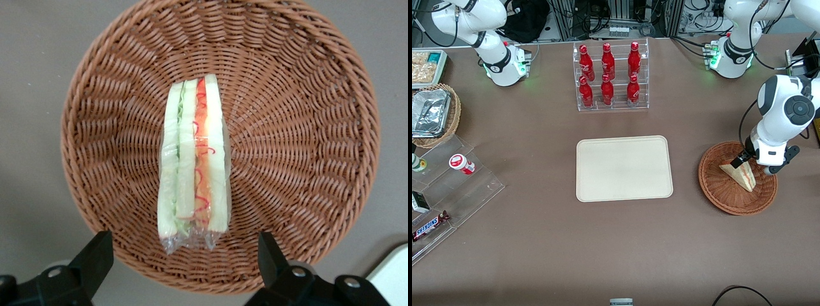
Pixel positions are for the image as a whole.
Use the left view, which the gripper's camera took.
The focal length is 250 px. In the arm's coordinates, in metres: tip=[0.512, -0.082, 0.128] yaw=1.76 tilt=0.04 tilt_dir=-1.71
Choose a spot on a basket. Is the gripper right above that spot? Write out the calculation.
Basket: at (306, 127)
Spot straight below the gripper: (187, 234)
Error right in the picture ≈ 0.115 m
Error up in the picture ≈ 0.067 m
Picture right, in the arm's axes = (cos(yaw), sin(yaw)) = (cos(1.76), sin(1.76)) = (-0.188, 0.982)
Picture up, in the arm's axes = (-sin(yaw), cos(yaw)) = (-0.982, -0.188)
Move = error right × picture right + error up × picture up = 0.115 × (-0.188, 0.982) + 0.067 × (-0.982, -0.188) = (-0.087, 0.100) m
Goal = tip + move = (0.512, -0.082) + (-0.087, 0.100) = (0.425, 0.018) m
Length of the move = √((-0.087)² + 0.100²) = 0.133 m
Lined up (within 0.02 m)? 0.133 ≥ 0.02, so no
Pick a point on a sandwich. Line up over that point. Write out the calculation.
Sandwich: at (194, 159)
Spot straight below the gripper: (187, 234)
Error right in the picture ≈ 0.004 m
Error up in the picture ≈ 0.047 m
Picture right, in the arm's axes = (cos(yaw), sin(yaw)) = (cos(1.76), sin(1.76)) = (-0.188, 0.982)
Picture up, in the arm's axes = (-sin(yaw), cos(yaw)) = (-0.982, -0.188)
Move = error right × picture right + error up × picture up = 0.004 × (-0.188, 0.982) + 0.047 × (-0.982, -0.188) = (-0.047, -0.005) m
Goal = tip + move = (0.512, -0.082) + (-0.047, -0.005) = (0.465, -0.087) m
Length of the move = √((-0.047)² + (-0.005)²) = 0.047 m
Lined up to begin with (within 0.02 m)? 0.047 ≥ 0.02, so no
